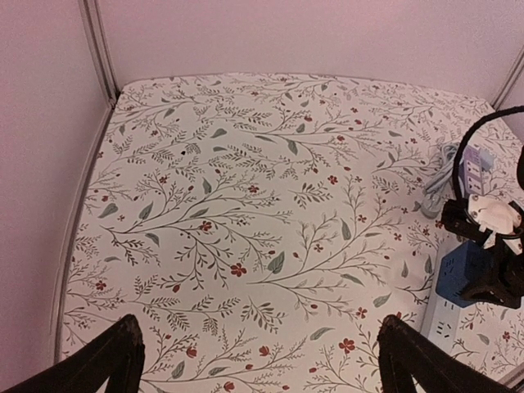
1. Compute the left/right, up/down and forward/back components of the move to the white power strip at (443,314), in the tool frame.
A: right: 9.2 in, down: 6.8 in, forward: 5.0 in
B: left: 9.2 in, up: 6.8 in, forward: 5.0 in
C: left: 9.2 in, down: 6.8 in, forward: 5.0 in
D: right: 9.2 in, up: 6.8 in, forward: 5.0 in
A
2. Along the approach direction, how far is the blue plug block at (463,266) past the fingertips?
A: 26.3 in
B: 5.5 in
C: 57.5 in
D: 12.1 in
B
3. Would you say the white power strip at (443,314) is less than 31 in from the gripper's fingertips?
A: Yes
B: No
A
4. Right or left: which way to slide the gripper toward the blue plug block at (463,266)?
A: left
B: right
B
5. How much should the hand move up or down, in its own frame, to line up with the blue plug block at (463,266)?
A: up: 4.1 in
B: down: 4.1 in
B
